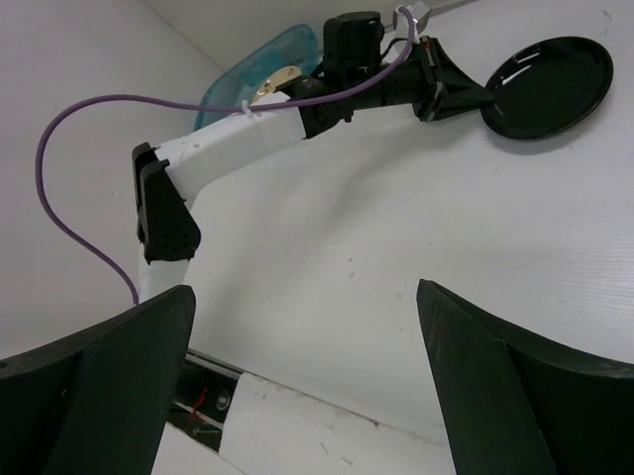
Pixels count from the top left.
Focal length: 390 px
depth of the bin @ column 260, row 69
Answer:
Maybe 96.0 cm.
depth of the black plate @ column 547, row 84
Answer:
Maybe 50.5 cm.
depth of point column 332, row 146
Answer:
Maybe 73.8 cm.
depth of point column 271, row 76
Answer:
Maybe 90.1 cm.
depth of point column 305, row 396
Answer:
Maybe 55.5 cm.
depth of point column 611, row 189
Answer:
Maybe 42.3 cm.
